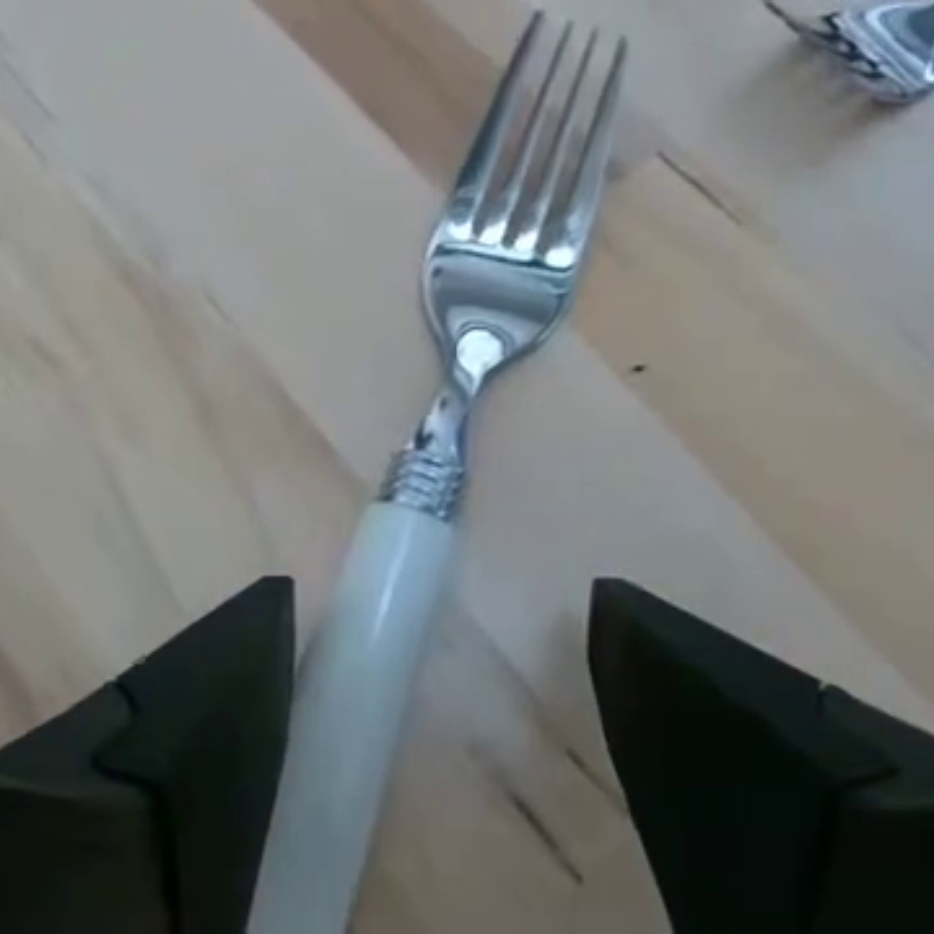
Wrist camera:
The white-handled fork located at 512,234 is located 6.9 cm from the end effector's fingertips.
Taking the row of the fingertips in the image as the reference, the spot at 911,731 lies below it.
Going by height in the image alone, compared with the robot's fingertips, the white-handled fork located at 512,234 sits higher.
